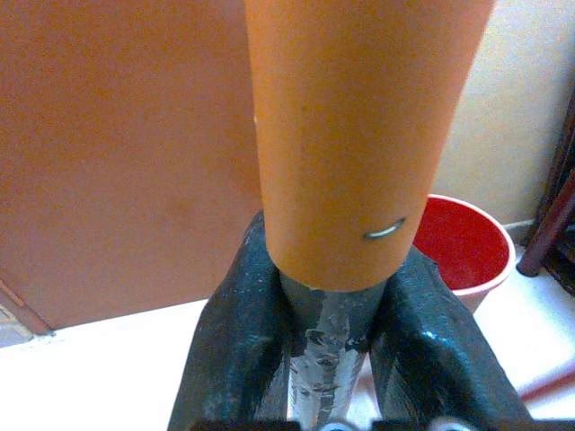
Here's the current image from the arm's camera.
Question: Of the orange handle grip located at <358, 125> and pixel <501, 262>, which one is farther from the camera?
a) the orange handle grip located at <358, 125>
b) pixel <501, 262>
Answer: b) pixel <501, 262>

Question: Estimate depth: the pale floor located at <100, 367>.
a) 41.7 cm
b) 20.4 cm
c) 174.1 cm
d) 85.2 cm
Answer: d) 85.2 cm

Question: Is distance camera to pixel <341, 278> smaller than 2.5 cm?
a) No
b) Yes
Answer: a) No

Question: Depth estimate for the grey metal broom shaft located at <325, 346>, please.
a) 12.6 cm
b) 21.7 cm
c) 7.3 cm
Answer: c) 7.3 cm

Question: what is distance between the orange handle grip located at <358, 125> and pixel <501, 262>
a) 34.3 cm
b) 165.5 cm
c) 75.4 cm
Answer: c) 75.4 cm

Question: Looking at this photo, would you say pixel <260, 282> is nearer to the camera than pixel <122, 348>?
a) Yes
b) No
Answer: a) Yes

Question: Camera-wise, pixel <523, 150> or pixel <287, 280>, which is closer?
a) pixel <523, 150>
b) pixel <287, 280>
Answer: b) pixel <287, 280>

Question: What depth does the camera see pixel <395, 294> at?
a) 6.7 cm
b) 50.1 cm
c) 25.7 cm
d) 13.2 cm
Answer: a) 6.7 cm

